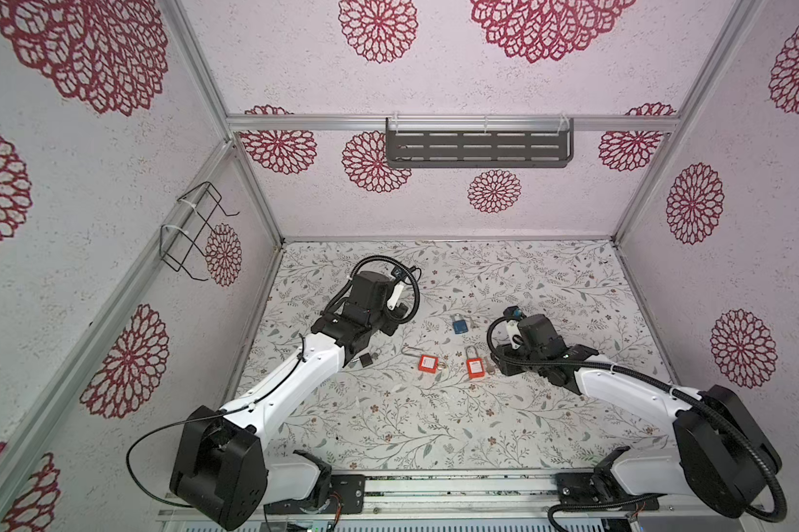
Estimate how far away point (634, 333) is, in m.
1.01
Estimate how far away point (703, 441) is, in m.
0.43
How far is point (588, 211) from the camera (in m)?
1.21
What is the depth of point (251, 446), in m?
0.40
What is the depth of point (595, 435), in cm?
84.2
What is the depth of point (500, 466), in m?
0.80
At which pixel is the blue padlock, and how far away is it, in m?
(460, 328), 1.007 m
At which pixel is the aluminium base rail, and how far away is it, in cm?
(538, 490), 77.6 cm
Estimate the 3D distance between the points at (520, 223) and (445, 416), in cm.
70.3
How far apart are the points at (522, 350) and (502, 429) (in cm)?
21.6
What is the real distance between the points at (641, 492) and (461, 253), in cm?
77.9
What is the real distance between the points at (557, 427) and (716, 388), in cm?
44.4
